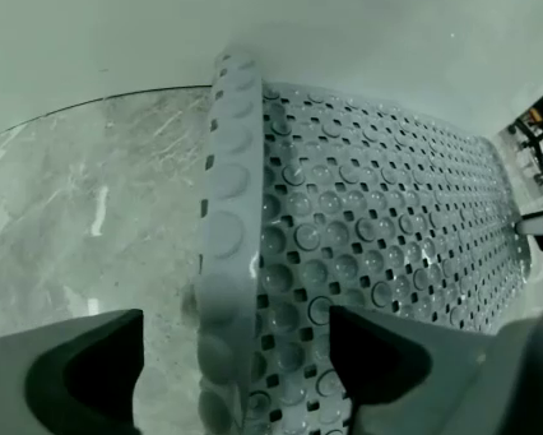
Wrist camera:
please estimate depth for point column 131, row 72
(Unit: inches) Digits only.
5.7
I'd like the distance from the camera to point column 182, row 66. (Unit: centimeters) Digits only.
15.8
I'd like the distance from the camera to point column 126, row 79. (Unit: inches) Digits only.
5.8
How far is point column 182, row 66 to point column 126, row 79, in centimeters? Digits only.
6.7
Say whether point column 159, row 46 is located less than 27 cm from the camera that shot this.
Yep.
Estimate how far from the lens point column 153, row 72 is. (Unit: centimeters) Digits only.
15.2
